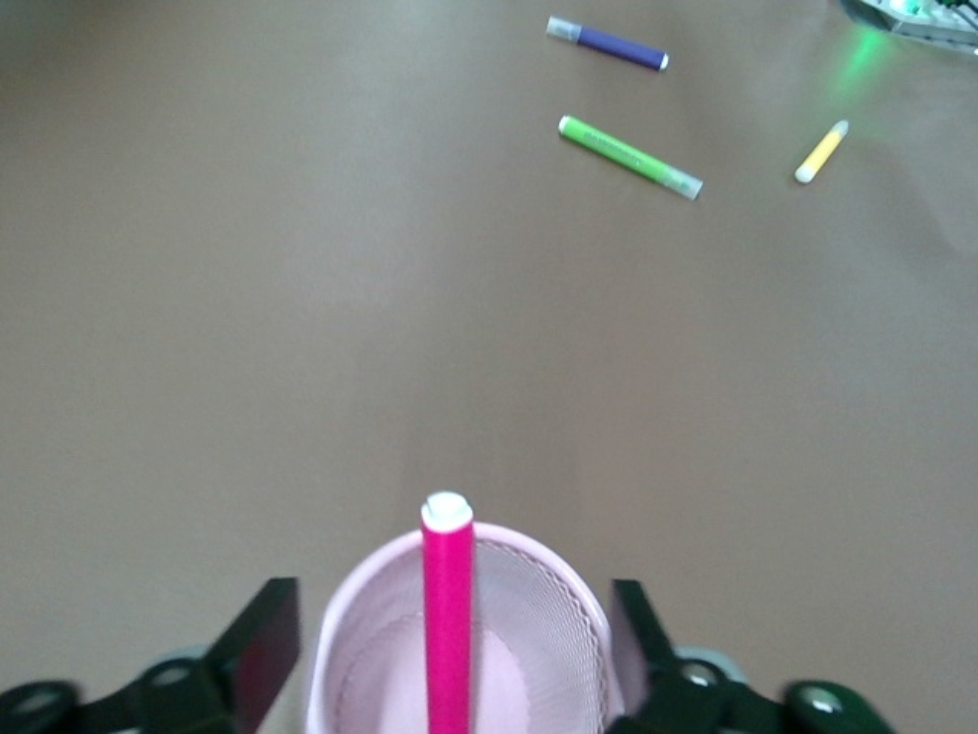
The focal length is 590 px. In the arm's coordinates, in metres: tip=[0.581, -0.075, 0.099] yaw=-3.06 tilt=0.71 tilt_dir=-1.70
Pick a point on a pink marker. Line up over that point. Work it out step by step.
Pink marker: at (446, 513)
Where the gripper would land: (448, 617)
Gap right in the image ≈ -0.003 m
Gap up in the image ≈ 0.024 m
Image right, in the arm's axes = (cos(yaw), sin(yaw)) = (cos(-3.06), sin(-3.06)) = (-0.997, -0.082)
Image up, in the arm's axes = (-sin(yaw), cos(yaw)) = (0.082, -0.997)
Move = gap right × image right + gap up × image up = -0.003 × (-0.997, -0.082) + 0.024 × (0.082, -0.997) = (0.005, -0.024) m
Goal = tip + move = (0.581, -0.075) + (0.005, -0.024) = (0.586, -0.099) m
Distance to move = √(0.005² + (-0.024)²) = 0.025 m
Already lined up (within 0.02 m)? 0.025 ≥ 0.02, so no
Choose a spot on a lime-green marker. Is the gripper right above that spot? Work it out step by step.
Lime-green marker: at (572, 129)
Where the gripper would land: (448, 617)
Gap right in the image ≈ 0.104 m
Gap up in the image ≈ 0.412 m
Image right, in the arm's axes = (cos(yaw), sin(yaw)) = (cos(-3.06), sin(-3.06)) = (-0.997, -0.082)
Image up, in the arm's axes = (-sin(yaw), cos(yaw)) = (0.082, -0.997)
Move = gap right × image right + gap up × image up = 0.104 × (-0.997, -0.082) + 0.412 × (0.082, -0.997) = (-0.070, -0.419) m
Goal = tip + move = (0.581, -0.075) + (-0.070, -0.419) = (0.511, -0.494) m
Distance to move = √((-0.070)² + (-0.419)²) = 0.425 m
Lined up (within 0.02 m)? 0.425 ≥ 0.02, so no
